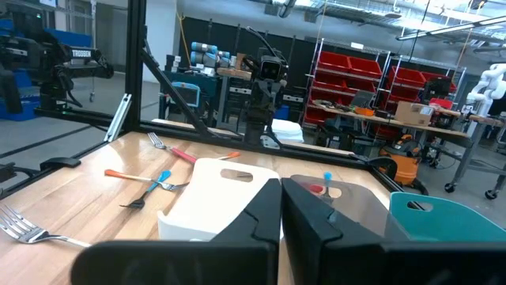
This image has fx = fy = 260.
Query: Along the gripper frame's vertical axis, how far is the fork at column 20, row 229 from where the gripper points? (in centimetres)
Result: down: 15.5 cm
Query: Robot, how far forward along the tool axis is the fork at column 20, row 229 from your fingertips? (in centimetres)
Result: 16.1 cm
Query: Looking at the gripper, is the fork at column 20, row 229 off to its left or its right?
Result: left
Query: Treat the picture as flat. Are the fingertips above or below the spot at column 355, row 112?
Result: below
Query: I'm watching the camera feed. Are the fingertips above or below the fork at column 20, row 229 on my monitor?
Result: above
